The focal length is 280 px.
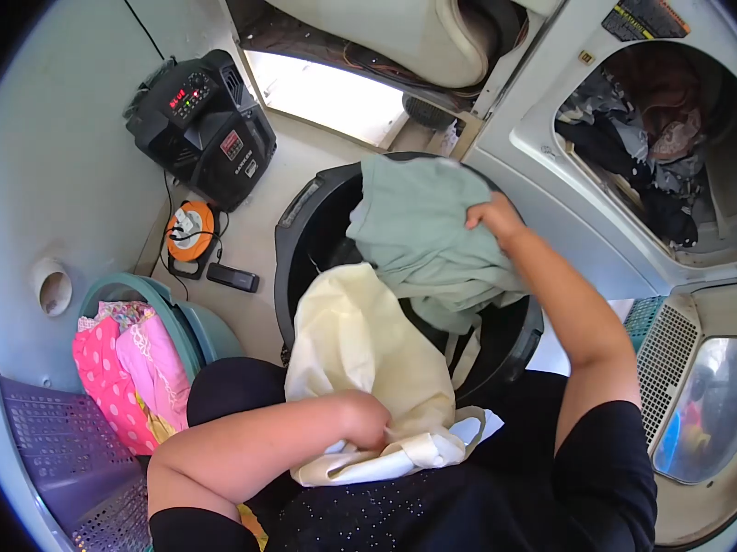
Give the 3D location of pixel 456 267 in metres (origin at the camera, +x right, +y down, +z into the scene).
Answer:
(0.138, -0.013, 0.431)

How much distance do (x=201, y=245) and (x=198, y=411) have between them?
0.557 m

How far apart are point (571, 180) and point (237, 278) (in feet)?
2.714

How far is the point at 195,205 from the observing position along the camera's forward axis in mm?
723

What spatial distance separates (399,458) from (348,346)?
0.165 metres

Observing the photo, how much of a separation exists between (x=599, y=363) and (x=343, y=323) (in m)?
0.334

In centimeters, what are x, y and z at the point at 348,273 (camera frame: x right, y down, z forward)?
(-2.6, -0.3, 37.9)

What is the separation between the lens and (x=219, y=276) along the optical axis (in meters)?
0.725

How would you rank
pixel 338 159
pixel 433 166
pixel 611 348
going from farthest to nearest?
1. pixel 338 159
2. pixel 433 166
3. pixel 611 348

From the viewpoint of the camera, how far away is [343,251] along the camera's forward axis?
2.586 feet

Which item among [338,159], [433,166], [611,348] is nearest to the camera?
[611,348]

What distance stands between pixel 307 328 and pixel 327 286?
0.059m

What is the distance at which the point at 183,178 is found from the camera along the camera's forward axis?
532mm

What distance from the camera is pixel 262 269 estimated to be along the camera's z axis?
2.543ft

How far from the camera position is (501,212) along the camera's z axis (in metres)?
0.378

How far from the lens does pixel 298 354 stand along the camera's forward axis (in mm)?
354

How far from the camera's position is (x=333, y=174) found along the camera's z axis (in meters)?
0.559

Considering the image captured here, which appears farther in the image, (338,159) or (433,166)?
(338,159)

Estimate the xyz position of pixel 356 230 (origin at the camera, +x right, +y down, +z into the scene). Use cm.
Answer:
(-2.0, -7.5, 45.8)

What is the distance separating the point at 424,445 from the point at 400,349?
0.783ft

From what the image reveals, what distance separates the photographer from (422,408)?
395 millimetres

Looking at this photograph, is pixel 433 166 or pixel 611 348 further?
pixel 433 166
